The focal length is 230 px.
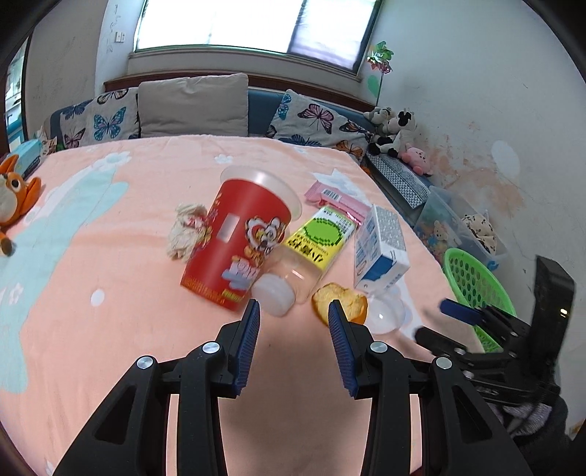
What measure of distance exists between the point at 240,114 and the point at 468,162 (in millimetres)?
1223

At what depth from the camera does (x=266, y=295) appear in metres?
0.196

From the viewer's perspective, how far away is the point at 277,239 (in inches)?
8.08

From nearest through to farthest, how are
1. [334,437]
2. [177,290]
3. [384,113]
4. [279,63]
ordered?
[334,437]
[177,290]
[384,113]
[279,63]

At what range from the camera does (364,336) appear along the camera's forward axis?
0.089 metres

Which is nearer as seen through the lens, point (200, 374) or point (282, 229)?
point (200, 374)

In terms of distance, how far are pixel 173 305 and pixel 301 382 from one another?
0.139m

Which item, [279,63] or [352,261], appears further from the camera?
[279,63]

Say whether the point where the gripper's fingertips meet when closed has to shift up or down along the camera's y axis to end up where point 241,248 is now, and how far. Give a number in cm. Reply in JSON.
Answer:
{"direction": "up", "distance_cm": 3.5}

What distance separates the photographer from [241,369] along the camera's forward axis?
0.075 meters

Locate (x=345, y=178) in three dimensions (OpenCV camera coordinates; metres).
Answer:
(0.121, -0.162, 0.487)

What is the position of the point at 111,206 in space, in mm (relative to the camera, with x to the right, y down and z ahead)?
(-274, -65, 258)

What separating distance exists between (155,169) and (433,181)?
1.353 metres

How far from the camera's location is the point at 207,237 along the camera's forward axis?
0.174 meters

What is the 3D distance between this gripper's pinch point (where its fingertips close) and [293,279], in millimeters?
82

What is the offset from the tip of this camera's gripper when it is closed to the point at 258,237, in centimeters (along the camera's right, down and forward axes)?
(-2.7, -4.4, 5.2)

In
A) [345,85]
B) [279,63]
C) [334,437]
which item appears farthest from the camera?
[345,85]

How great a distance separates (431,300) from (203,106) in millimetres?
1167

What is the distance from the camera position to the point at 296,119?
1.064 metres

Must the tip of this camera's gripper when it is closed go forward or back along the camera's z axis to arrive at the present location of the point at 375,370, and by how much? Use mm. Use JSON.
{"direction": "back", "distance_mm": 61}

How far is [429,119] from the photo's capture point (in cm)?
103.7

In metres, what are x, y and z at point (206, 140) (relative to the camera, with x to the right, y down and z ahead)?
(-0.203, -0.258, 0.465)

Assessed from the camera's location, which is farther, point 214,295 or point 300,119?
point 300,119

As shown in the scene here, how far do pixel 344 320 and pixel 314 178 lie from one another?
38.4 cm

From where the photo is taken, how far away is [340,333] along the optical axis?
9.4 centimetres

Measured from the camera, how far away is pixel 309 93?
4.282 ft

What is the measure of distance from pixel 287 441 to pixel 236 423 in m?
0.043
